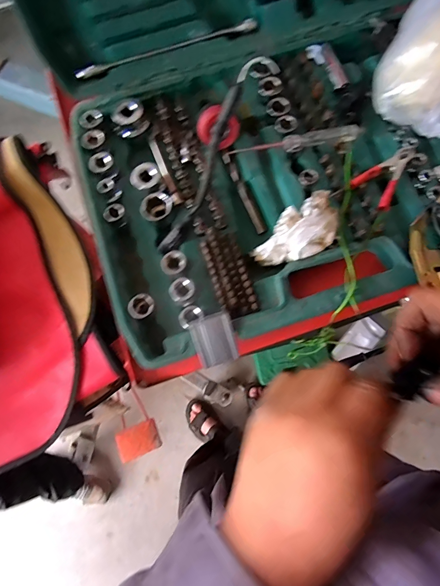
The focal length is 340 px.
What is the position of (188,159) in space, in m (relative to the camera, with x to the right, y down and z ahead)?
(-0.038, -0.159, 0.397)

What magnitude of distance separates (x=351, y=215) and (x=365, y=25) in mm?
245

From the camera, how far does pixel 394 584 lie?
17.3 cm

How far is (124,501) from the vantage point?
48.41 inches

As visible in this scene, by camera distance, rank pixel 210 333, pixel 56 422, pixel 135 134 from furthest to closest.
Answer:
pixel 135 134 > pixel 56 422 > pixel 210 333

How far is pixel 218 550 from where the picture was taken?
0.617 feet

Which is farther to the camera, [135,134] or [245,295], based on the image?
[135,134]

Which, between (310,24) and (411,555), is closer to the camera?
(411,555)

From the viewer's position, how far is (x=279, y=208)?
382 millimetres

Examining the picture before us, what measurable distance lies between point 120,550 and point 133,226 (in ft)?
4.553

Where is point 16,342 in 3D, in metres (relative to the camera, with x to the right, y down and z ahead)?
(-0.220, 0.053, 0.362)

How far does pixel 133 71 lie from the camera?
399 mm

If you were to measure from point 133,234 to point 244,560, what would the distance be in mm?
318

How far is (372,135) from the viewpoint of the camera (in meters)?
0.390

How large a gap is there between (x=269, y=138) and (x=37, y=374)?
14.56 inches

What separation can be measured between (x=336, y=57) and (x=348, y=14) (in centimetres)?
5.6

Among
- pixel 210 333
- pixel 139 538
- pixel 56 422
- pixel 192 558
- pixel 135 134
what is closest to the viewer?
pixel 192 558

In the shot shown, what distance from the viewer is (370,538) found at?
193mm

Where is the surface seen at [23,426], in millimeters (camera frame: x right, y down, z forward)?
(-216, 147, 369)

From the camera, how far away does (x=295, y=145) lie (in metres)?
0.373

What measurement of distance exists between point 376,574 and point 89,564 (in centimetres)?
149.3

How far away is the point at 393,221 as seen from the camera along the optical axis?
363 mm

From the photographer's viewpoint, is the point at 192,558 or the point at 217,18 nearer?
the point at 192,558
